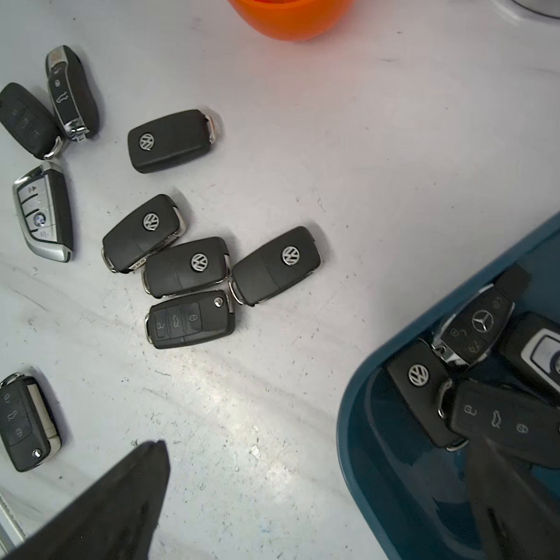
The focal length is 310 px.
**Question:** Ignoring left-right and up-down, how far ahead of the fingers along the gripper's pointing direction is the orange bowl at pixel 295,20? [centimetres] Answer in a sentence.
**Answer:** The fingertips would come level with the orange bowl at pixel 295,20 after a forward move of 18.2 centimetres.

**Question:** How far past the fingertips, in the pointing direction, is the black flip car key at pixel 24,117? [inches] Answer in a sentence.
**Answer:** Depth-wise, along the approach, the black flip car key at pixel 24,117 lies in front of the fingers by 8.8 inches.

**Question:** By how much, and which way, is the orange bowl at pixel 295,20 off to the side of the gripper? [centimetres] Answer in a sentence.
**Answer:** The lateral offset of the orange bowl at pixel 295,20 from the gripper fingertips is 1.3 centimetres to the left.

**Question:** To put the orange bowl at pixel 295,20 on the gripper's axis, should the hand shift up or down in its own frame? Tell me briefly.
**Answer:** You'd move up.

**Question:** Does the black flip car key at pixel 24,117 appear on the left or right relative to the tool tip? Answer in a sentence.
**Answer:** With the gripper as reference, the black flip car key at pixel 24,117 sits to the left.

